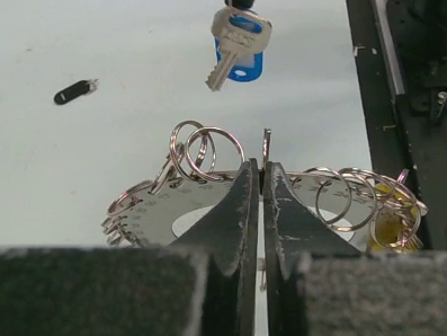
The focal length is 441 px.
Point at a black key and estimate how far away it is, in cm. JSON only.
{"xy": [74, 90], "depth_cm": 56.3}
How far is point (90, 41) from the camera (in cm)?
62.9
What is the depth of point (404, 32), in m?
0.537
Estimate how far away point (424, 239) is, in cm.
41.0
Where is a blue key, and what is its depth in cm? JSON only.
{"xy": [238, 59], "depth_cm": 19.2}
